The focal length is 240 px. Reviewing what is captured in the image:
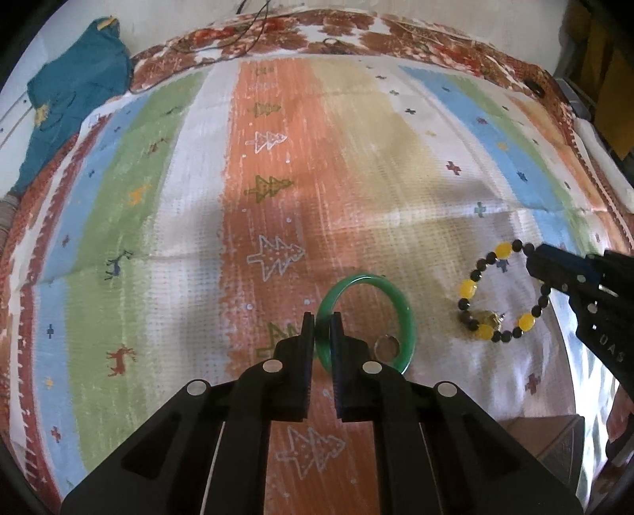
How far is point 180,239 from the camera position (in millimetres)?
172

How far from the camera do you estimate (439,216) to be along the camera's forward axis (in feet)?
0.629

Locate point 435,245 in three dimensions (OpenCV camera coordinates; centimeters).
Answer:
(9.2, -1.3, 18.2)

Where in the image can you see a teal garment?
(71, 95)

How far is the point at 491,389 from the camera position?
0.439ft

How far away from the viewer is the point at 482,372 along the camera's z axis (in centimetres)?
14.0

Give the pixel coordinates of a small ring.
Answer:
(386, 345)

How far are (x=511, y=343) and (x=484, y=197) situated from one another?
14.5 centimetres

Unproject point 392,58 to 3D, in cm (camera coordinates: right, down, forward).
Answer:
(16.0, -45.8, 38.9)

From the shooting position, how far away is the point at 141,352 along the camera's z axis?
0.132 meters

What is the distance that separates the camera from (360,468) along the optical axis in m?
0.112

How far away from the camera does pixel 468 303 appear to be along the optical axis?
15.9cm

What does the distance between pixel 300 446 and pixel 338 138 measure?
26.9 cm

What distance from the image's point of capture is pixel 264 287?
16.3 centimetres

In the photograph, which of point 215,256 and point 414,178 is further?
point 414,178

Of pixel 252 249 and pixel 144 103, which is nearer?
pixel 252 249

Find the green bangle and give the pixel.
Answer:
(404, 313)

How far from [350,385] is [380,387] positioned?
0.41 inches

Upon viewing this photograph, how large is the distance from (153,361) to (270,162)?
0.196 meters

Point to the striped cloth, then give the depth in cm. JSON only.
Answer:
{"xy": [277, 139], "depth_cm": 22.7}

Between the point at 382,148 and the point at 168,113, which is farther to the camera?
the point at 168,113
